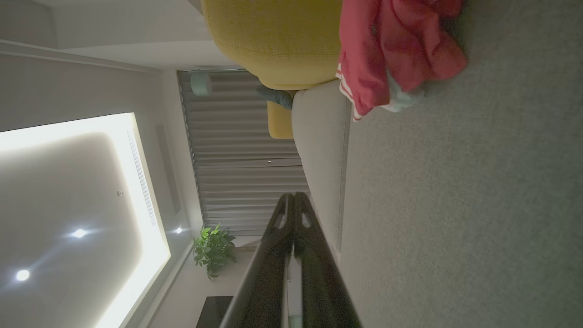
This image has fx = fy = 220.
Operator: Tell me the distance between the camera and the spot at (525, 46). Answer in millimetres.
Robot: 104 mm
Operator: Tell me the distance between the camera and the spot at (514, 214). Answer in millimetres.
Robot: 115 mm
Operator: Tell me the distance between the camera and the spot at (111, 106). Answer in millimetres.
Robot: 2436 mm
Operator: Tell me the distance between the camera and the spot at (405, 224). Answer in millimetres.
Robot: 213 mm
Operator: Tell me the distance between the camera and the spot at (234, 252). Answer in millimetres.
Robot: 3802 mm
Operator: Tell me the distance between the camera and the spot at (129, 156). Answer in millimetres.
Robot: 2856 mm
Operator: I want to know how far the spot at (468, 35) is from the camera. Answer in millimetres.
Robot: 135 mm
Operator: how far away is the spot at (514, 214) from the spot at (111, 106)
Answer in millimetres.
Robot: 3261 mm
